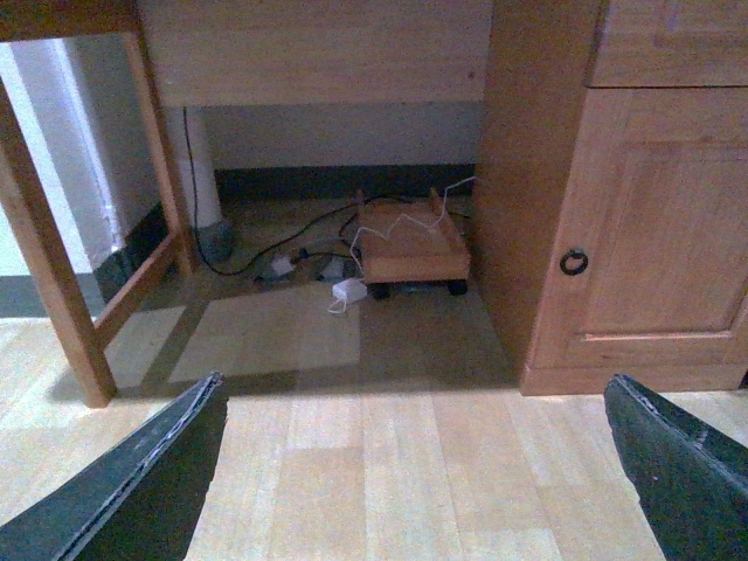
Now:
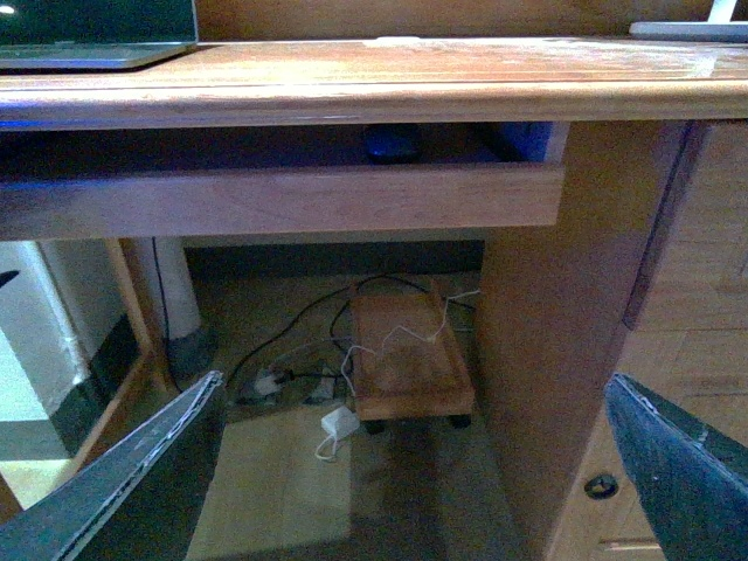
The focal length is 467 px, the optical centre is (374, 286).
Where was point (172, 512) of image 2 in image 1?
on the gripper
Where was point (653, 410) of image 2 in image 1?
on the gripper
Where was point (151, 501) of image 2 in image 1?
on the gripper
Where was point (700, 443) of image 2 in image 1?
on the gripper
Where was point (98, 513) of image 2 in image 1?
on the gripper
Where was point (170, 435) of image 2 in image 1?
on the gripper
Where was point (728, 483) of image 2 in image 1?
on the gripper
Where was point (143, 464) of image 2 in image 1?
on the gripper
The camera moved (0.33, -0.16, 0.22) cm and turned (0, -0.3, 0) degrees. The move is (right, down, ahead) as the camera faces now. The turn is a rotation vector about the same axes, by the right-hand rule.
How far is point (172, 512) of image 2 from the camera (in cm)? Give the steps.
Match in image 1: it moves with the camera, so can't triangulate
Estimated depth: about 7.9 cm
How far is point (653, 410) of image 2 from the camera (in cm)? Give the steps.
Match in image 1: it moves with the camera, so can't triangulate
Estimated depth: about 8.6 cm
